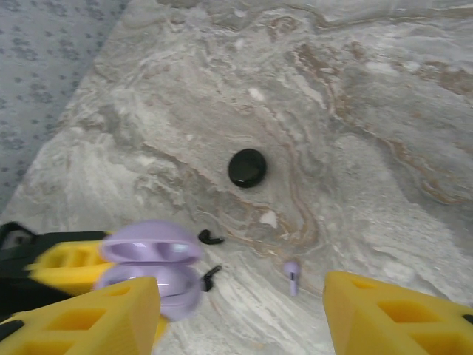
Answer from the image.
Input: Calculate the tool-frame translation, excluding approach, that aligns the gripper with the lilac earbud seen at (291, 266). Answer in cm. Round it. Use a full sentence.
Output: To line the gripper up with the lilac earbud seen at (291, 266) in its own frame, it should move 5 centimeters to the right and 13 centimeters down.
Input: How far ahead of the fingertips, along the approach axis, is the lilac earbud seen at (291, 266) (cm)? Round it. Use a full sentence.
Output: Depth-wise, along the approach, the lilac earbud seen at (291, 266) lies in front of the fingers by 15 centimeters.
